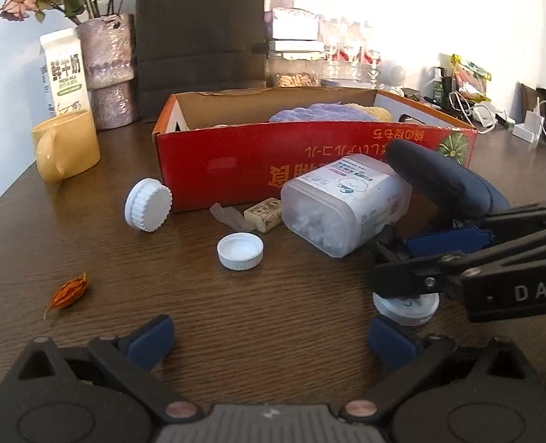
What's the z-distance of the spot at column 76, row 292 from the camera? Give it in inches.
6.5
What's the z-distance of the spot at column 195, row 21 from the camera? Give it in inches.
19.3
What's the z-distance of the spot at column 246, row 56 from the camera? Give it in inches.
21.7
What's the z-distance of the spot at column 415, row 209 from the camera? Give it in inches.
10.3
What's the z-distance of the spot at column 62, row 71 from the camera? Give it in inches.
16.2
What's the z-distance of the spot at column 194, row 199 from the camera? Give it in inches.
9.8
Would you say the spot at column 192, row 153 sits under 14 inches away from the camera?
Yep.
